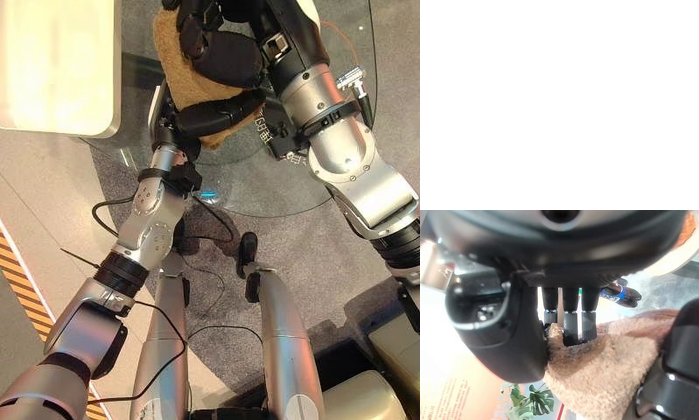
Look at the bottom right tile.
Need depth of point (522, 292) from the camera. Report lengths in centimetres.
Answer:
6.4 centimetres
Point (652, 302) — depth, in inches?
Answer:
30.3 inches
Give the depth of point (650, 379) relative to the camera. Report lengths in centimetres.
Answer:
7.4 centimetres
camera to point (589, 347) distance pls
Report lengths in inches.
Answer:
4.0 inches
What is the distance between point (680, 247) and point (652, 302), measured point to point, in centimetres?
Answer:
49.8 centimetres
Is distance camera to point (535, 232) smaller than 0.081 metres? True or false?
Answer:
True
